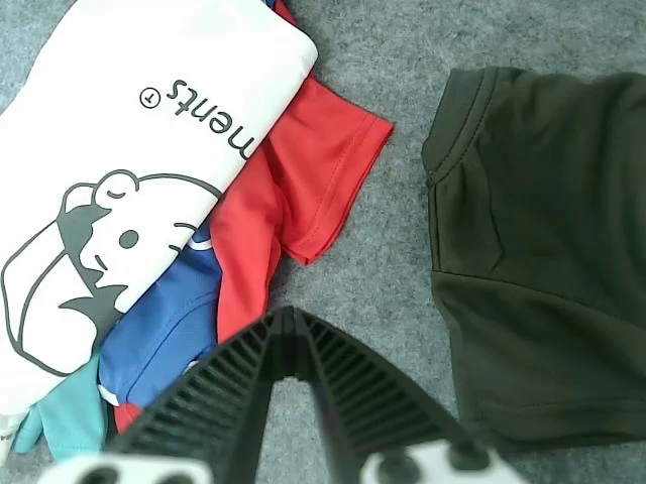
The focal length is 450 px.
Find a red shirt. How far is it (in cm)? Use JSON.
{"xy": [288, 202], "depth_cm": 27.2}
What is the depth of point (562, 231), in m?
0.249
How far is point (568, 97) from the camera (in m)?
0.255
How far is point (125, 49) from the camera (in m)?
0.260
